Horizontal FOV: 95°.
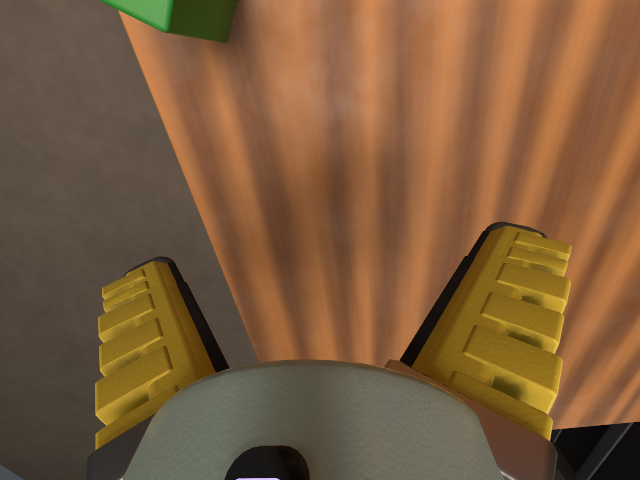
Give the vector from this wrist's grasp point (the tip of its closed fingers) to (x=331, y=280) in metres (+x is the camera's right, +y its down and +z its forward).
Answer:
(0.009, 0.026, 0.167)

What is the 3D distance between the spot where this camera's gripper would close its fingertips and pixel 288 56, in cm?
14.9

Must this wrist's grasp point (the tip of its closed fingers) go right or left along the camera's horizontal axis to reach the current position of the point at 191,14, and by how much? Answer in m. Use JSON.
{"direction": "left", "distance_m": 0.055}

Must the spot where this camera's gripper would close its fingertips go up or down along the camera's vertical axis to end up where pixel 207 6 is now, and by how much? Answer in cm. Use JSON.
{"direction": "up", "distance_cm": 11.8}

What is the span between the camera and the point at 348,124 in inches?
8.30

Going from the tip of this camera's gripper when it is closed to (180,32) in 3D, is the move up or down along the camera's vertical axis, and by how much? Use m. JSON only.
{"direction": "up", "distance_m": 0.096}

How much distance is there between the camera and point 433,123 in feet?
0.69

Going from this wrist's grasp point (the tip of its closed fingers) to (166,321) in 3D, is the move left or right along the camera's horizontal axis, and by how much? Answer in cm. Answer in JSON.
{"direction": "left", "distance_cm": 4.4}

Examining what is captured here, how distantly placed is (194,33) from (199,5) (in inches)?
0.42

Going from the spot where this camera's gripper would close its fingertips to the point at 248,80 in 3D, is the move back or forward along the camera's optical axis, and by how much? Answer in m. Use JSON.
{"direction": "forward", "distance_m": 0.077}

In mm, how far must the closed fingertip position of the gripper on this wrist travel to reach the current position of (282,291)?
182

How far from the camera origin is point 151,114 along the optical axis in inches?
39.61

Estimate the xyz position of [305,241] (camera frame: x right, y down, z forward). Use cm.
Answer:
(-1.3, 0.1, 26.1)

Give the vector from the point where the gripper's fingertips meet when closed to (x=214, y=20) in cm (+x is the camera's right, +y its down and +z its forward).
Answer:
(-5.5, -12.3, 3.1)

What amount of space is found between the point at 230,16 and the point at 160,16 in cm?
8.2

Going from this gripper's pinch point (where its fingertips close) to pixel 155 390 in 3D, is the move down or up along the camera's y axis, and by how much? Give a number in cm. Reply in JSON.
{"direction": "down", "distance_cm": 2.0}

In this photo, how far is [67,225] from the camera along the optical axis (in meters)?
1.22

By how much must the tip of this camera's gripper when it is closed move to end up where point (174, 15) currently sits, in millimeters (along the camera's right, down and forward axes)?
(-55, -95, -9)

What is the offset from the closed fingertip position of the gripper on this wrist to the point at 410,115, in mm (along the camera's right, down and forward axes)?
(62, -100, 91)
